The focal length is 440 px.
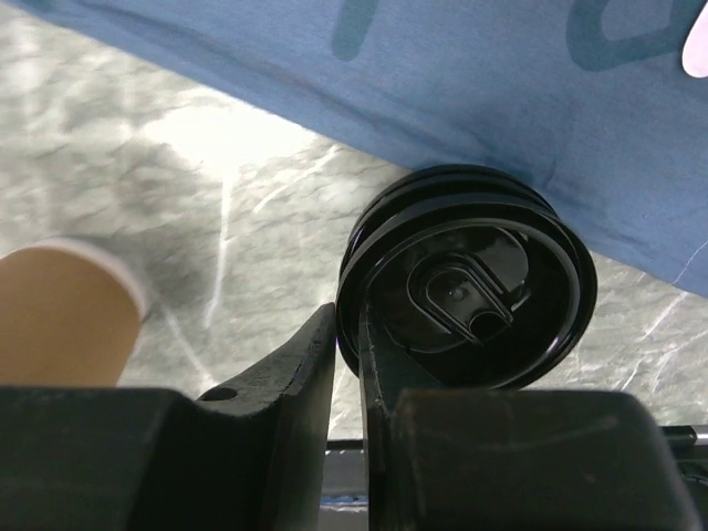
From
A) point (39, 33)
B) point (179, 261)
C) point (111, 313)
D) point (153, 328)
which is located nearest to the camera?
point (39, 33)

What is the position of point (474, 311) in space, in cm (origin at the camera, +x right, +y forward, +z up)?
(4.2, 16.3, -1.8)

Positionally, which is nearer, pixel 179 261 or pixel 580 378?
pixel 179 261

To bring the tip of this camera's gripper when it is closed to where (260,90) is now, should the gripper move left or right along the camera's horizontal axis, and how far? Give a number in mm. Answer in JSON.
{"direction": "left", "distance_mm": 31}

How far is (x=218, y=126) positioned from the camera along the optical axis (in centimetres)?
16.6

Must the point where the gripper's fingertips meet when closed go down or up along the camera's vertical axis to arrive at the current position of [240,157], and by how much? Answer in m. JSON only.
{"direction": "up", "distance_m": 0.060}

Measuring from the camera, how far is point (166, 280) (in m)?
0.209

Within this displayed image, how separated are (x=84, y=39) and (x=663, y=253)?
0.797 ft

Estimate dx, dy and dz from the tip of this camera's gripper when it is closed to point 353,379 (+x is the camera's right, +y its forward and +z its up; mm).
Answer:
(0, 99, -48)

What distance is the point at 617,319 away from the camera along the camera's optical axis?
0.218 m

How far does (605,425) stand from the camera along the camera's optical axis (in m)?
0.032

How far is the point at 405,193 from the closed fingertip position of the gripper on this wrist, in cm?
4.8

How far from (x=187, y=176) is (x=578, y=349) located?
21.0cm

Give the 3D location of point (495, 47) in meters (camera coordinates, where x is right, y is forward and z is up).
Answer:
(0.044, 0.145, 0.072)

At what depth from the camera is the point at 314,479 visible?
0.102 meters

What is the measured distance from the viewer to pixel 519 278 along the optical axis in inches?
6.19

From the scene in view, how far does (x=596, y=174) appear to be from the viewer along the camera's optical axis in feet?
0.557

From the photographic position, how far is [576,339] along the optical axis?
153 millimetres

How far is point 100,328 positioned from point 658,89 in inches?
8.95

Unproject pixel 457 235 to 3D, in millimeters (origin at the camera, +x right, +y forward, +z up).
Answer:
(32, 147, 10)

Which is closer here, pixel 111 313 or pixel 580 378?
pixel 111 313

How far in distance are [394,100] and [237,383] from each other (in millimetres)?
115

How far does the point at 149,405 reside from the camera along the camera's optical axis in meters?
0.033

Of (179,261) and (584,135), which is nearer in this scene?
(584,135)

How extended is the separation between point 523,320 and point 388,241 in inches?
2.52

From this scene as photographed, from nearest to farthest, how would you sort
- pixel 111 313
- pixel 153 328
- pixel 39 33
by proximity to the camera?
pixel 39 33 → pixel 111 313 → pixel 153 328

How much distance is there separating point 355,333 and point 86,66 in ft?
0.444
